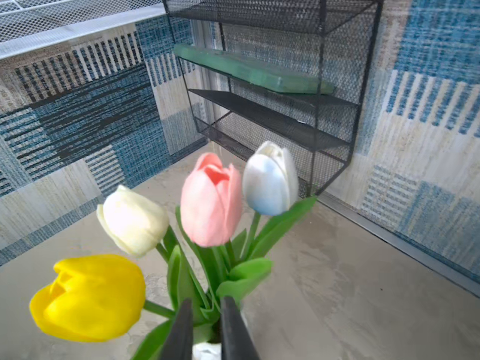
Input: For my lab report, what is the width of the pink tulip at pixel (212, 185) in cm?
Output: 3.0 centimeters
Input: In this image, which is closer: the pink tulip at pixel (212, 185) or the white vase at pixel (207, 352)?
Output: The pink tulip
